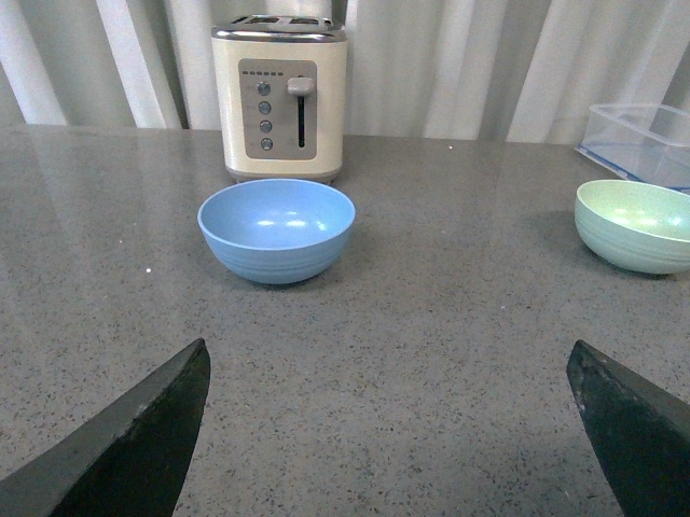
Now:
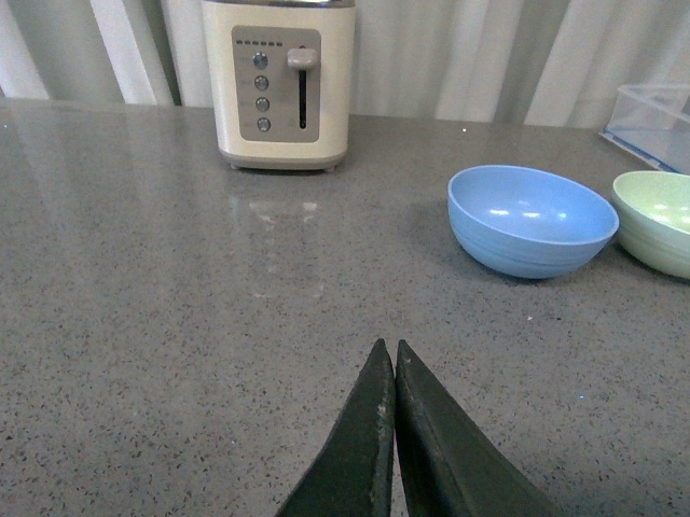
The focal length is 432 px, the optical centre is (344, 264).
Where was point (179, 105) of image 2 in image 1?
[187, 127]
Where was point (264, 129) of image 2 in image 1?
[267, 148]
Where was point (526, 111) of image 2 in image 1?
[508, 129]
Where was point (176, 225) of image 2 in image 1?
[189, 234]
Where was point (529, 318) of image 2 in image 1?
[502, 307]
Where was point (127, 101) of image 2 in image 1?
[139, 126]
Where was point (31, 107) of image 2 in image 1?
[51, 132]
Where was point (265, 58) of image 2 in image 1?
[268, 86]
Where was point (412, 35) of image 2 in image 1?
[400, 62]
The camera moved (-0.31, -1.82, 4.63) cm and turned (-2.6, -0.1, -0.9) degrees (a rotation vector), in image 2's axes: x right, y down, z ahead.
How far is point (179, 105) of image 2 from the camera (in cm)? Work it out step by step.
In image 1: (187, 127)
Lens distortion: small
Corrected for the turn = (187, 127) rotated by (2.6, 0.1, 0.9) degrees = (188, 103)
Shift in x = 188 − 179 = 9 px, too small to triangulate
Depth ≈ 72.6 cm
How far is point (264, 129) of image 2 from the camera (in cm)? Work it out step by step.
In image 1: (267, 148)
Lens distortion: small
Corrected for the turn = (267, 148) rotated by (2.6, 0.1, 0.9) degrees = (269, 126)
Shift in x = 269 − 264 = 5 px, too small to triangulate
Depth ≈ 45.2 cm
